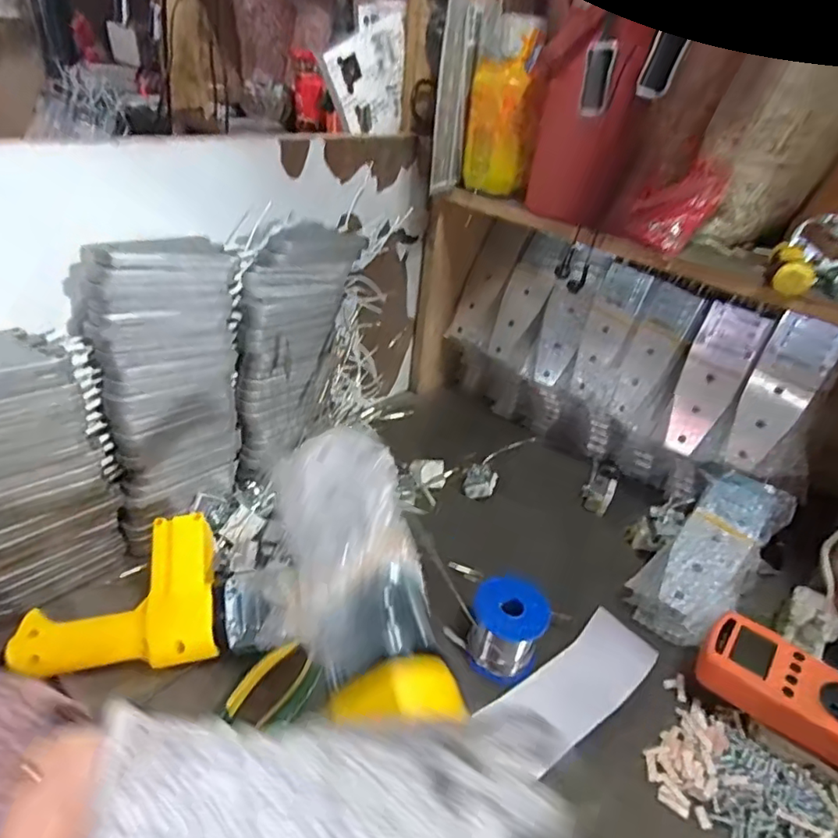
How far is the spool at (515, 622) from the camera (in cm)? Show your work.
Edges: (509, 574), (509, 683)
True size ≈ 9.6 cm
Apparent size = 683 - 574 = 109 px
Focal length ≈ 560 px
Depth = focal length × true size / apparent size = 560 × 9.6 / 109 = 49.3 cm
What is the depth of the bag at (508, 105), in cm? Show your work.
Edges: (513, 12), (491, 196)
True size ≈ 20.2 cm
Apparent size = √((513 - 491)² + (196 - 12)²) = 185 px
Depth = focal length × true size / apparent size = 560 × 20.2 / 185 = 61.1 cm
